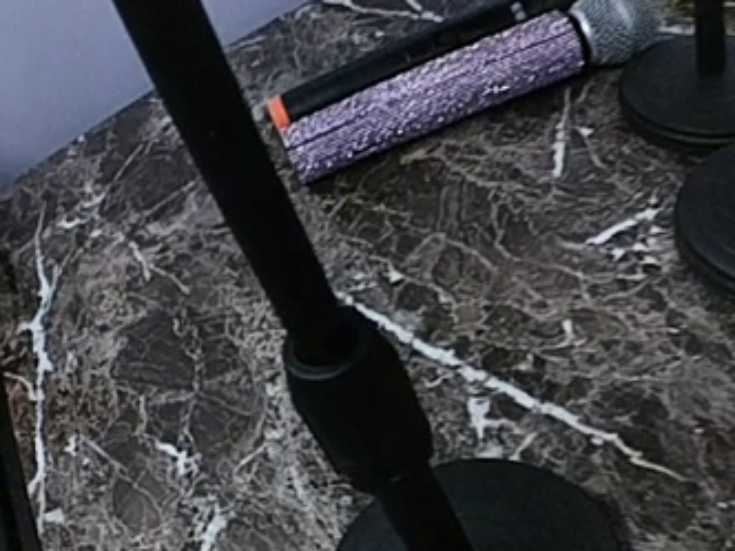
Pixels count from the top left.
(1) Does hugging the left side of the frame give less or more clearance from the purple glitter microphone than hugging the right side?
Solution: more
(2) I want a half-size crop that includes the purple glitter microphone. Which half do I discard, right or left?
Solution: left
